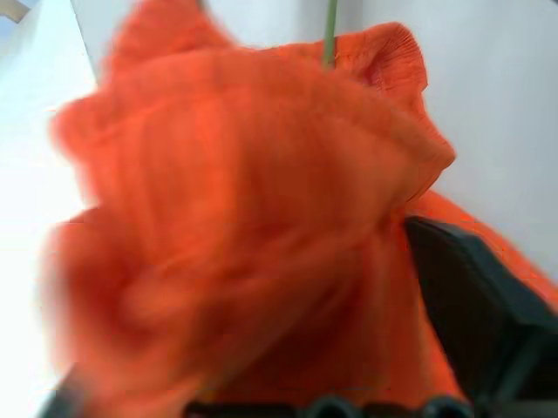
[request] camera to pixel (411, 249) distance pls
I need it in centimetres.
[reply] 8.7 centimetres
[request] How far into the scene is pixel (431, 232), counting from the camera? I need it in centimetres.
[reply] 8.5 centimetres
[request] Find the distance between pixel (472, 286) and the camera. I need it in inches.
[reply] 2.8 inches
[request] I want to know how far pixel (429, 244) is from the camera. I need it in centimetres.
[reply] 8.5 centimetres
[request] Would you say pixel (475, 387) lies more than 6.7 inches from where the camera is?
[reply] no
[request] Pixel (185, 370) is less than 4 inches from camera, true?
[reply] yes
